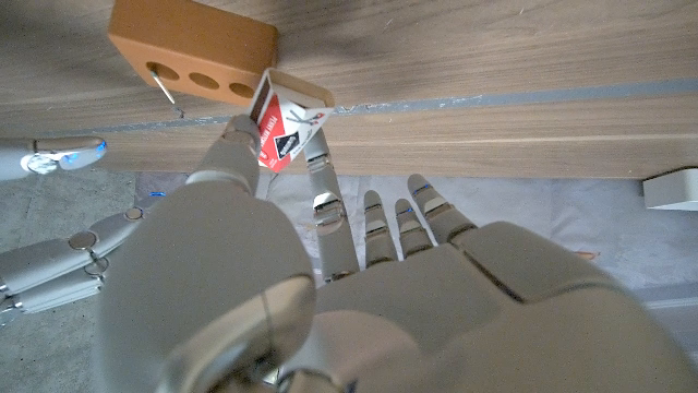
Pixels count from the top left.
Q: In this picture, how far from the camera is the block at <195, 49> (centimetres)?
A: roughly 16.3 cm
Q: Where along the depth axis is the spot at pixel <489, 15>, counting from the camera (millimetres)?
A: roughly 157 mm
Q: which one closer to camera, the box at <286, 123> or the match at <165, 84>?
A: the box
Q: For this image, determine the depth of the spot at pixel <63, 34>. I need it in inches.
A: roughly 8.3 in
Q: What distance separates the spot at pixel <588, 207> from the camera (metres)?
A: roughly 0.437 m
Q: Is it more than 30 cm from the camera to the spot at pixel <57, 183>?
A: yes
